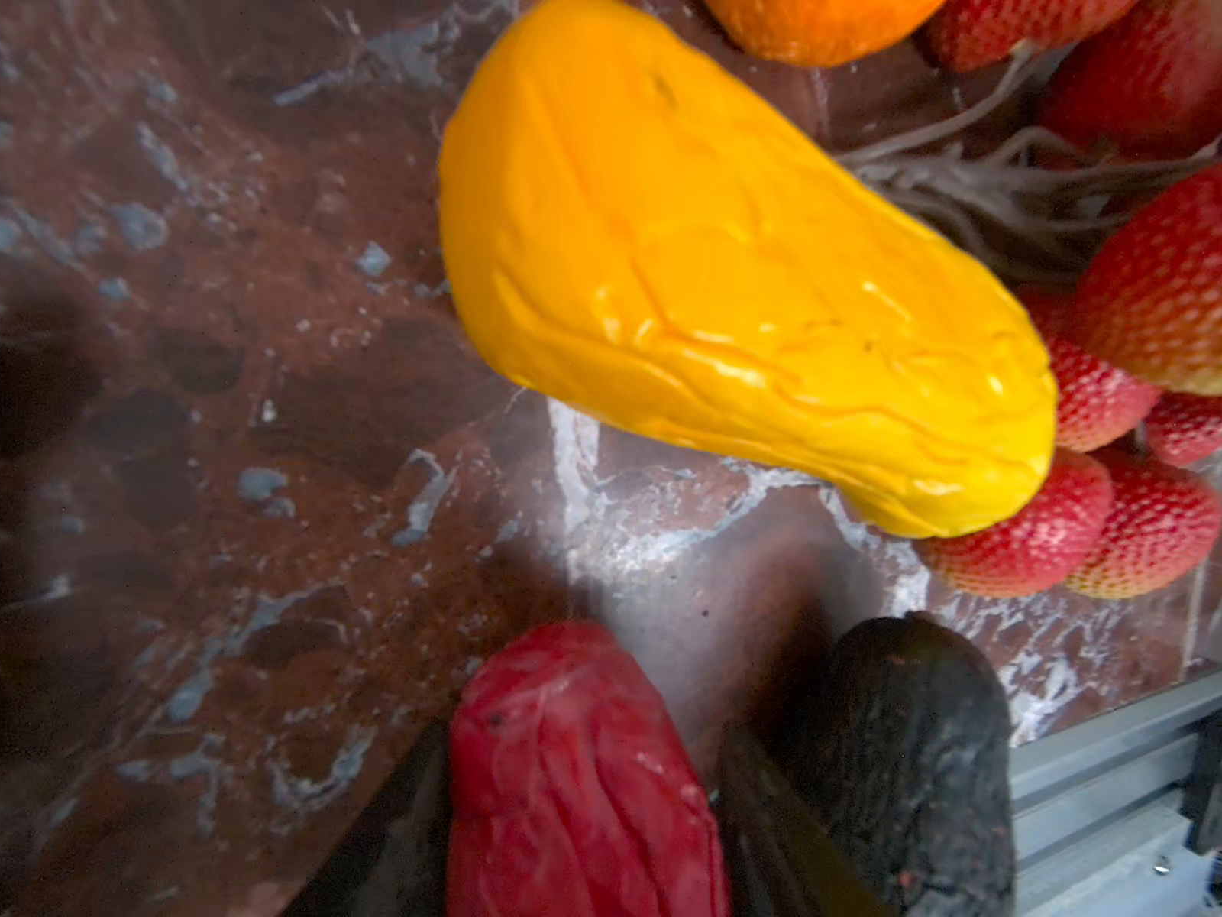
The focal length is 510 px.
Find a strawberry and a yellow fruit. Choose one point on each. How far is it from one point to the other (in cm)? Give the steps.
Strawberry: at (577, 793), depth: about 7.5 cm
Yellow fruit: at (727, 293), depth: about 5.8 cm
Difference in the image plane: about 6.5 cm
Depth difference = 7.5 - 5.8 = 1.7 cm
Total distance = sqrt(difference in the image plane^2 + depth difference^2) = sqrt(6.5^2 + 1.7^2) = 6.7 cm
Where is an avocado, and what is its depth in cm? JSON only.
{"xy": [918, 763], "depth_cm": 10.4}
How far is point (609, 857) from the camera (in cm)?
7.2
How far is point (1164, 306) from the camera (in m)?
0.09
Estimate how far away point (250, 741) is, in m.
0.09
